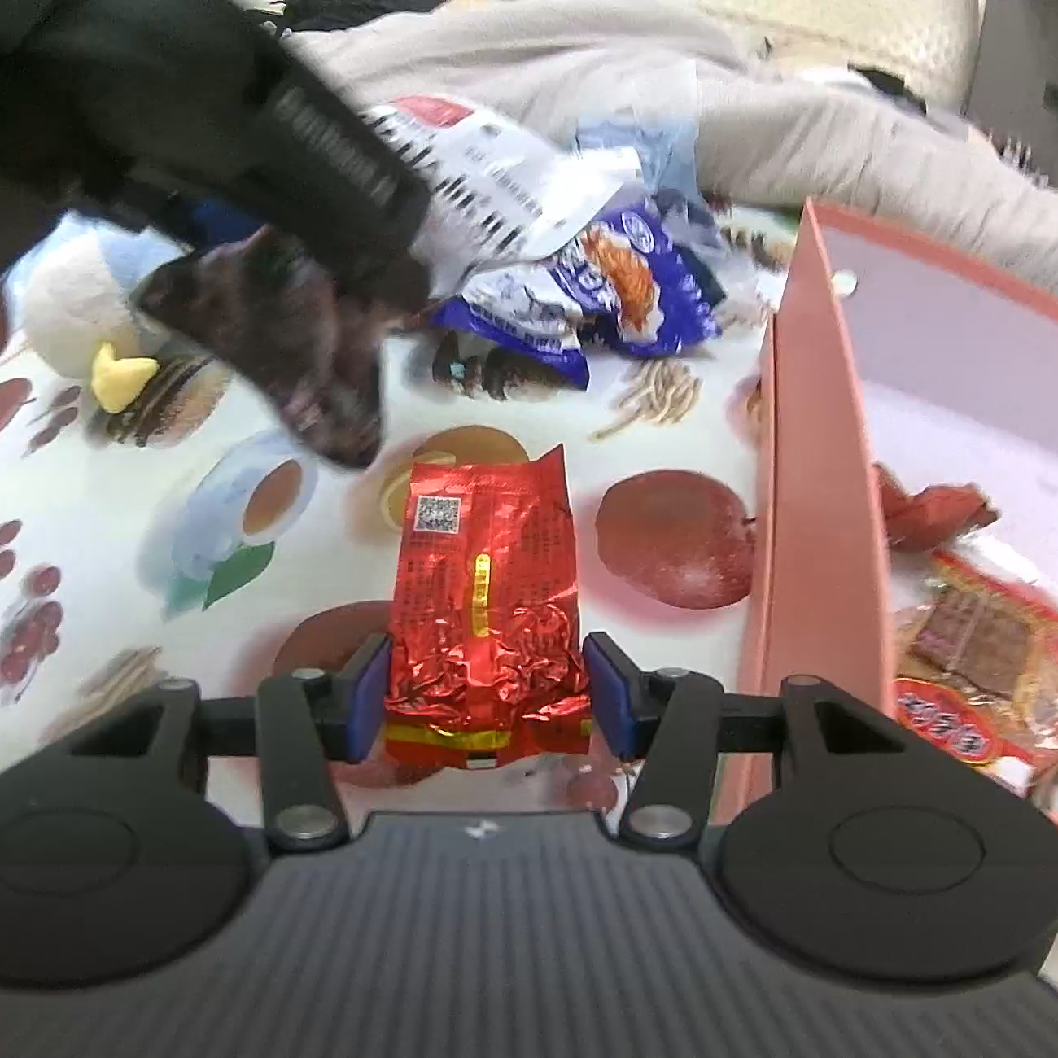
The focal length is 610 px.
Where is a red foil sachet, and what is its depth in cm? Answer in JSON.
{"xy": [486, 666], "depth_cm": 13.6}
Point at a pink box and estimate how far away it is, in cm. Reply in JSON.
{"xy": [947, 369], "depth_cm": 31.7}
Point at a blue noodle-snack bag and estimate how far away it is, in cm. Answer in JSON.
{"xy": [618, 288], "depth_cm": 35.9}
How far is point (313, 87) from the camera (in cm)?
7.1
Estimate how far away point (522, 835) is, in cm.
5.4
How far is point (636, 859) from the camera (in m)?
0.050
